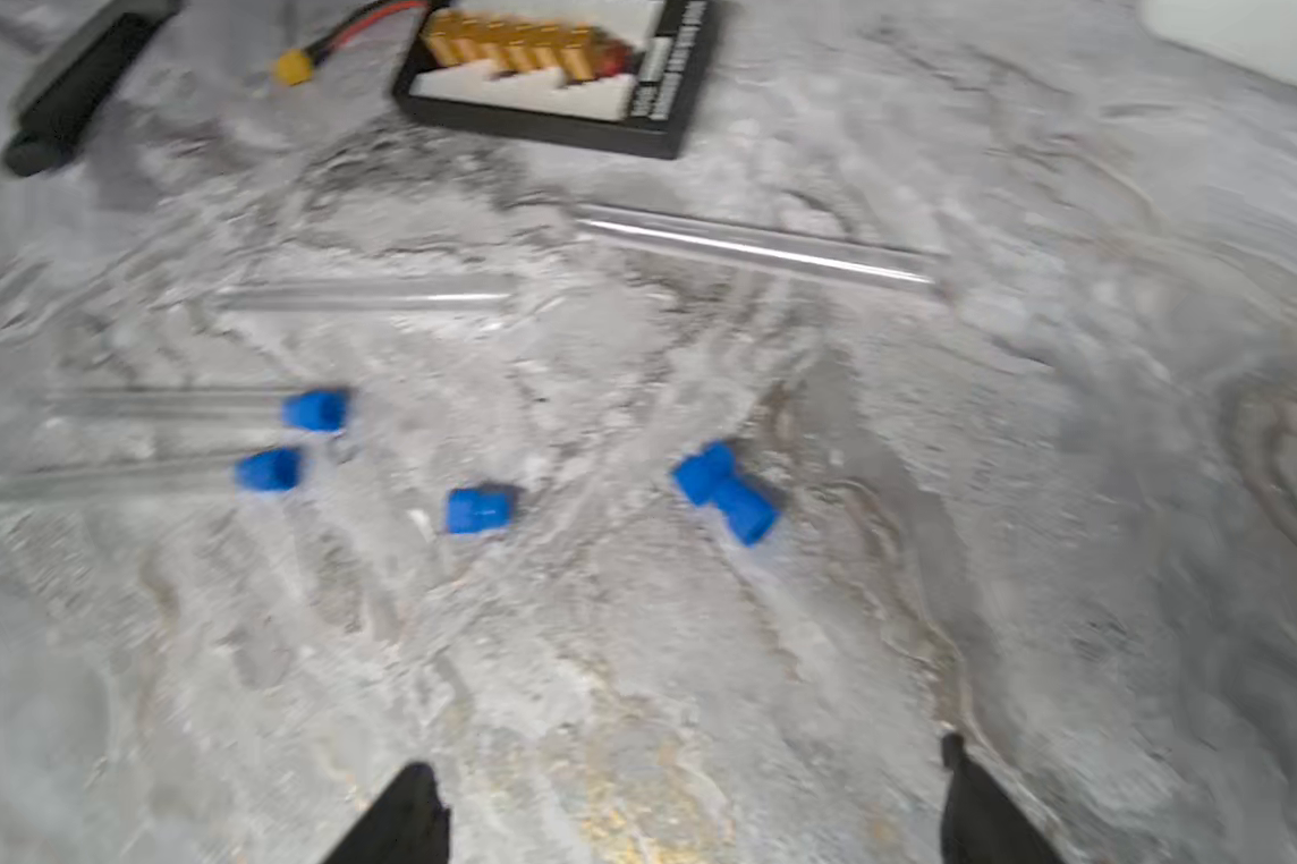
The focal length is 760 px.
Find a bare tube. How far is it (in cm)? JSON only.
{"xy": [822, 259], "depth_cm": 29.5}
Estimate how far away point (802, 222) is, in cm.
30.2
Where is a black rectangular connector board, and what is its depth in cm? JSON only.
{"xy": [535, 60], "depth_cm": 33.9}
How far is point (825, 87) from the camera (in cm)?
32.2
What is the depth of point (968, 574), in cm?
24.5
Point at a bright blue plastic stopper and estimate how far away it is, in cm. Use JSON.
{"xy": [263, 471], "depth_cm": 30.4}
